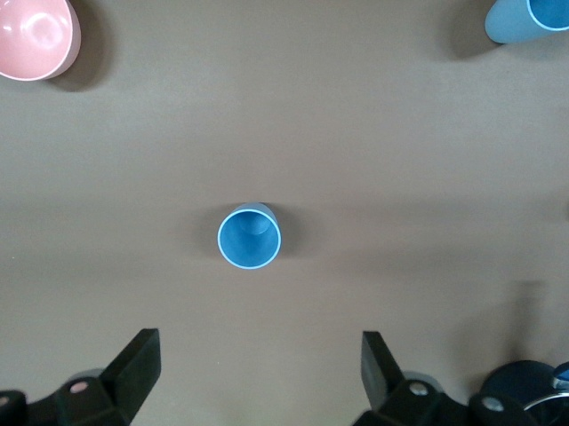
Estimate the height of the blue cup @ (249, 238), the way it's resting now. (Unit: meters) It's 0.098 m tall.
